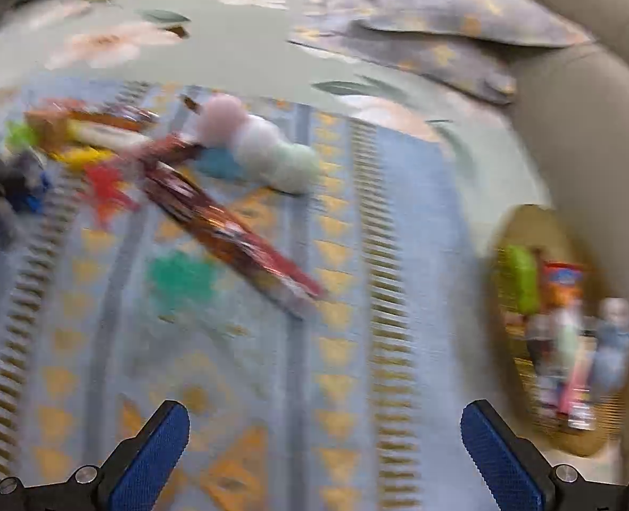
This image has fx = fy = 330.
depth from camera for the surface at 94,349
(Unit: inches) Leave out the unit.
6.7
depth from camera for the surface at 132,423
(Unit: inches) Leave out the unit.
6.1
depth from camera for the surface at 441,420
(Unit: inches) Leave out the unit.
8.5
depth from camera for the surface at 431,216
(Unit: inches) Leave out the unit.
12.9
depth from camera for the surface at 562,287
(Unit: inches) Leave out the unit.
9.7
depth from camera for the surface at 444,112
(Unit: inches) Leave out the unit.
19.9
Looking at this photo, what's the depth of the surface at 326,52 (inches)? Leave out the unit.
19.4
